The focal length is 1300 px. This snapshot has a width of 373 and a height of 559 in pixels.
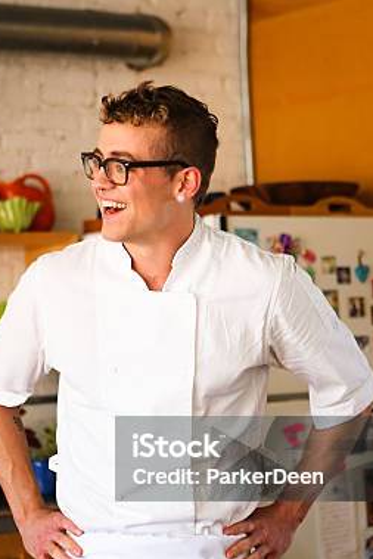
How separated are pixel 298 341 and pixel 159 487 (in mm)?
396

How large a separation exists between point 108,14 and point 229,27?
67 centimetres

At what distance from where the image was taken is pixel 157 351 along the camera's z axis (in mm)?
2468

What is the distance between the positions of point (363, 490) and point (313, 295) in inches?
74.6

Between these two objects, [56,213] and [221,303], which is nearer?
[221,303]

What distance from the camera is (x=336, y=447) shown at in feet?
8.60

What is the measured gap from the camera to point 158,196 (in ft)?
8.07

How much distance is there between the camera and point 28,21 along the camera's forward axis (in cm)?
439

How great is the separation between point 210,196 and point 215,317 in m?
1.94

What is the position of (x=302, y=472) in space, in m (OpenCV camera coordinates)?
(0.24, 0.39, 2.61)

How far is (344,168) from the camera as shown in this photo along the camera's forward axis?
4.76 metres

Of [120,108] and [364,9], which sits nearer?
[120,108]

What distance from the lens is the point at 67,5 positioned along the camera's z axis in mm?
4698

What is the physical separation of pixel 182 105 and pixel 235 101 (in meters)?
2.64

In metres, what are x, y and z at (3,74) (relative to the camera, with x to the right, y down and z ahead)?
(-0.64, -0.72, 4.56)

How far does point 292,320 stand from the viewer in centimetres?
252

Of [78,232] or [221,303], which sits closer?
[221,303]

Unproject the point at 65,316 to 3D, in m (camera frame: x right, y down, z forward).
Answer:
(-0.24, 0.07, 2.55)

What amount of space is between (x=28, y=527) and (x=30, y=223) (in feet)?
6.31

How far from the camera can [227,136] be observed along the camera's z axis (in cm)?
505

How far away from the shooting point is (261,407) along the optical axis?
2569 mm
